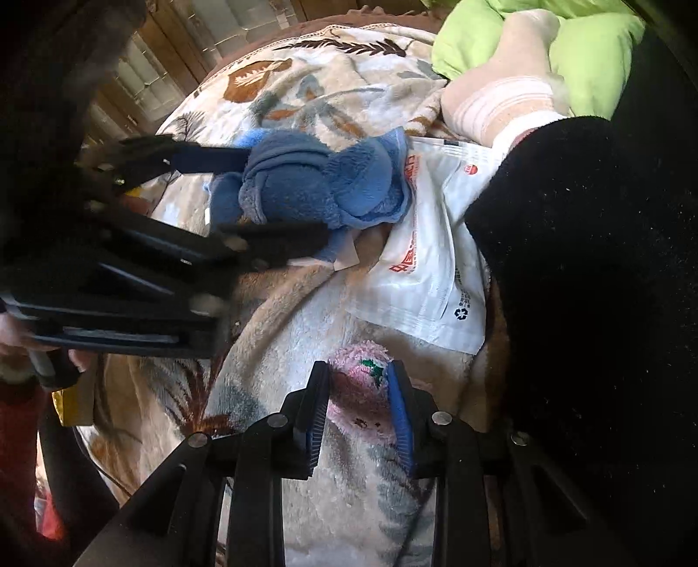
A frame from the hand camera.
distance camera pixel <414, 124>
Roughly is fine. 17cm
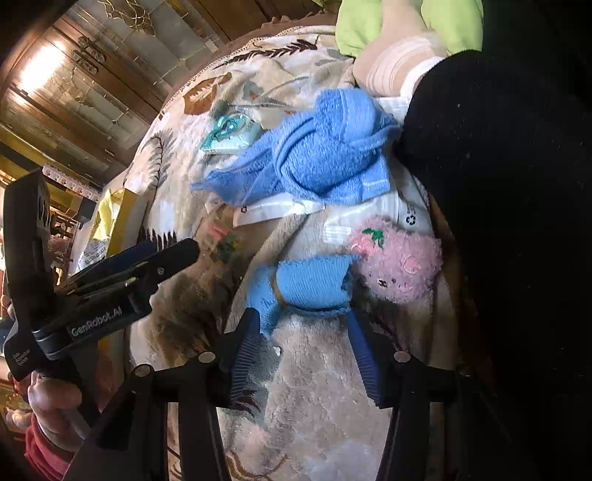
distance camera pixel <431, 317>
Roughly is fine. 12cm
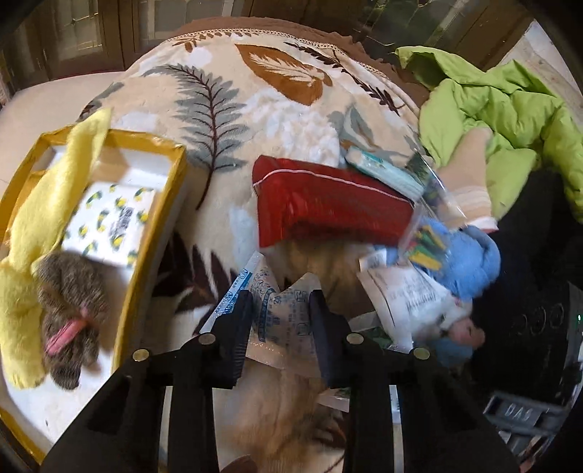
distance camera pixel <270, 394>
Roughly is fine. 12cm
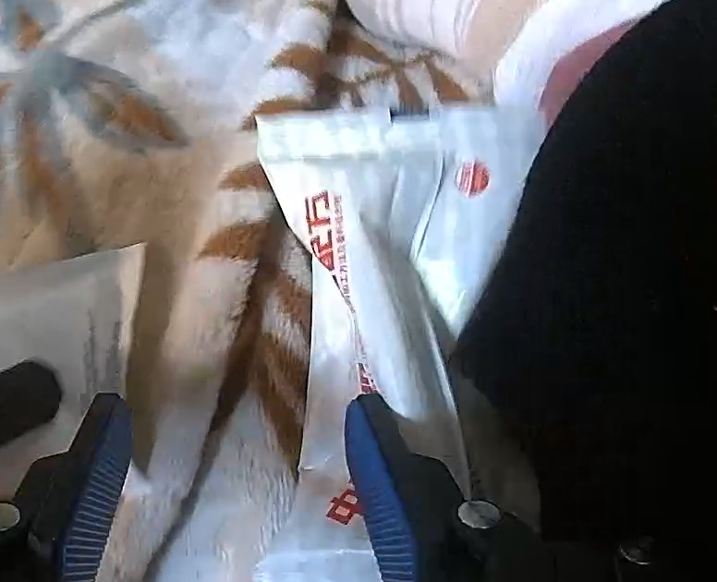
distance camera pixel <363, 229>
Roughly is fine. 13cm
